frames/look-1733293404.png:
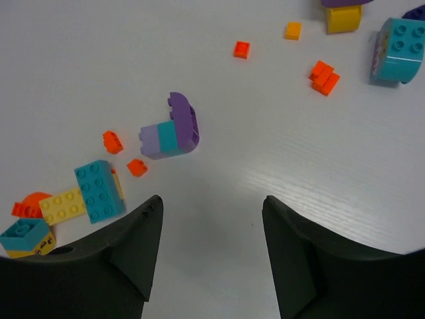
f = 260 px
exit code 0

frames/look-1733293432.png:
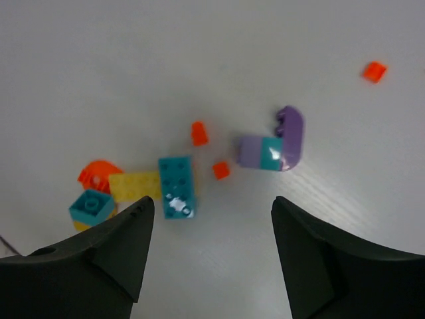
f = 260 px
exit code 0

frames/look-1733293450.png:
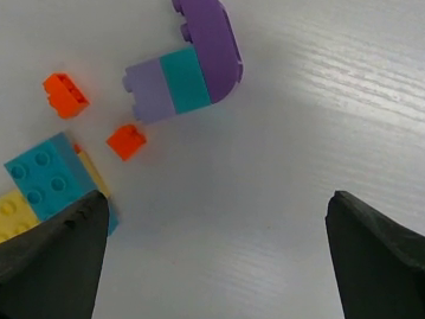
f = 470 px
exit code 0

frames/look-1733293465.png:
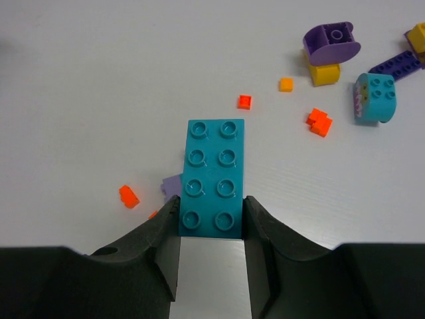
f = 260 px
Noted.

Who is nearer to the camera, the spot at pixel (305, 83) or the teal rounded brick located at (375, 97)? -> teal rounded brick located at (375, 97)
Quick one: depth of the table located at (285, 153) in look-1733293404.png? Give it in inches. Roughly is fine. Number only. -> 11
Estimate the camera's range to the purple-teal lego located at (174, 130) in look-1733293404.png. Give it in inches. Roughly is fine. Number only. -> 11
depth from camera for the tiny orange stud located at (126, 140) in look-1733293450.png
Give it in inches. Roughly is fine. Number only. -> 10
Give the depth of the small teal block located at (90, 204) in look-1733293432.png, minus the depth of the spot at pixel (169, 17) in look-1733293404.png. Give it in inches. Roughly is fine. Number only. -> -2
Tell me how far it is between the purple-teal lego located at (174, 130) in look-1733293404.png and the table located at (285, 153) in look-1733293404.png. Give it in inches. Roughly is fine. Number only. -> 5
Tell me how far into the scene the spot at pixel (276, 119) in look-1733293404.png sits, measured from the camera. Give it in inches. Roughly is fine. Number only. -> 11
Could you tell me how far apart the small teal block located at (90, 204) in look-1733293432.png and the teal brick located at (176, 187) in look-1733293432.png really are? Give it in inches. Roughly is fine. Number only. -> 4
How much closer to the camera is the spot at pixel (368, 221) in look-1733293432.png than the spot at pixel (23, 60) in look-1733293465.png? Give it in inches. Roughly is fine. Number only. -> 4
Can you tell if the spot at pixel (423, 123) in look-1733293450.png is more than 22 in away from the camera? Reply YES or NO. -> NO.
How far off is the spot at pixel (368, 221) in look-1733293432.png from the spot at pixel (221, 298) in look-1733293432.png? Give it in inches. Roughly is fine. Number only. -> 7
